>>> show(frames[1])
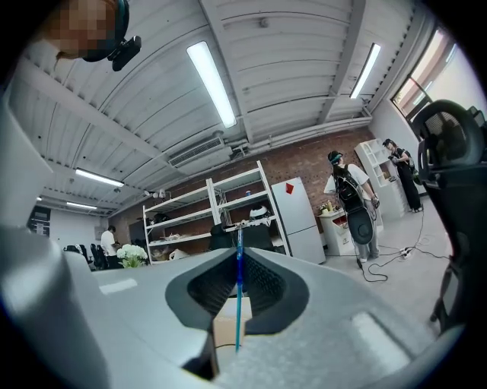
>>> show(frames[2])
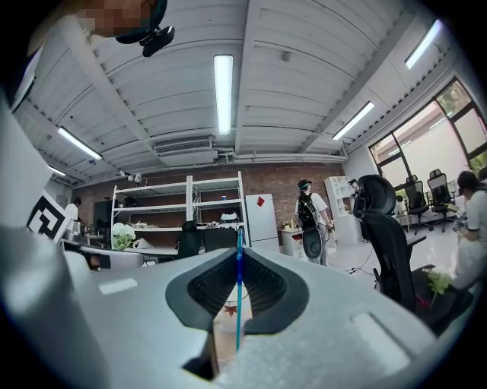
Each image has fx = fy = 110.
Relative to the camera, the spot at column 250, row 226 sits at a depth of 6.3 ft.
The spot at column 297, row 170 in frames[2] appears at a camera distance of 10.0 ft.
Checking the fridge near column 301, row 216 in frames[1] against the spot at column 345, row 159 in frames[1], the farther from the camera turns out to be the spot at column 345, row 159 in frames[1].
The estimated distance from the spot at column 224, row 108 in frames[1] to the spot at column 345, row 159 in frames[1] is 9.4 ft.
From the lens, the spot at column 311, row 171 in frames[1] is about 7.6 ft away.
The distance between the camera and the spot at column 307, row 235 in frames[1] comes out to 5.1 ft.
